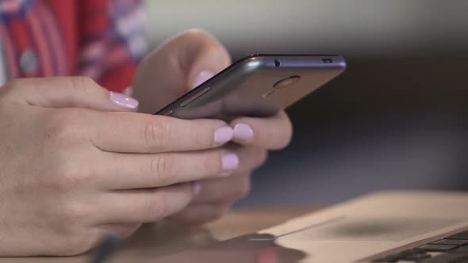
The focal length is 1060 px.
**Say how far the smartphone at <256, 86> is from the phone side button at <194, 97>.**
About 0.028 m apart.

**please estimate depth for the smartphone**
0.466 m from the camera.

